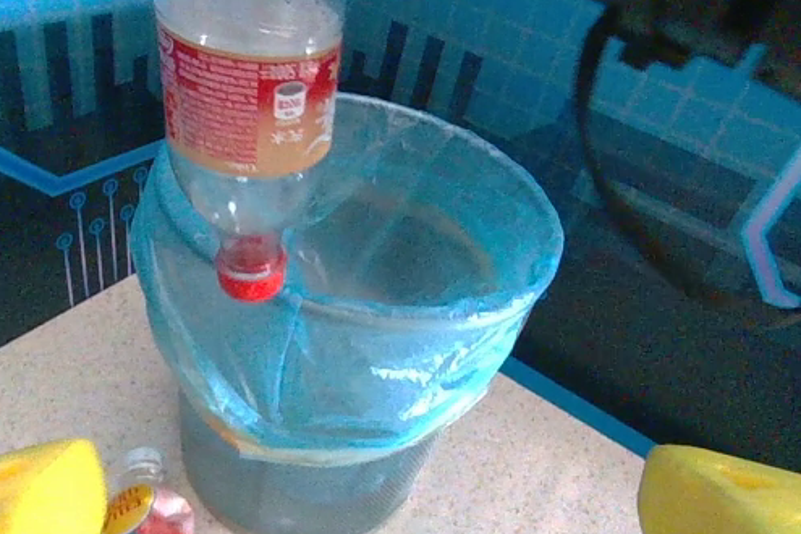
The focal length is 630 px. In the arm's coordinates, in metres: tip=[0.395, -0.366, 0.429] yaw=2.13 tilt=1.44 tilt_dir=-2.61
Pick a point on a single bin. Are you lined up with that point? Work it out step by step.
Single bin: pixel (377, 361)
Where the gripper would land if lowered vertically: below the picture
Error right in the picture ≈ 0.036 m
Error up in the picture ≈ 0.174 m
Picture right, in the arm's axes = (cos(yaw), sin(yaw)) = (cos(2.13), sin(2.13)) = (-0.531, 0.848)
Picture up, in the arm's axes = (-sin(yaw), cos(yaw)) = (-0.848, -0.531)
Move = error right · picture right + error up · picture up = 0.036 · (-0.531, 0.848) + 0.174 · (-0.848, -0.531) = (-0.167, -0.062) m
Target = tip + move = (0.395, -0.366) + (-0.167, -0.062) = (0.228, -0.428) m
Length of the move = √((-0.167)² + (-0.062)²) = 0.178 m
Lined up (within 0.02 m)? 0.178 ≥ 0.02, so no
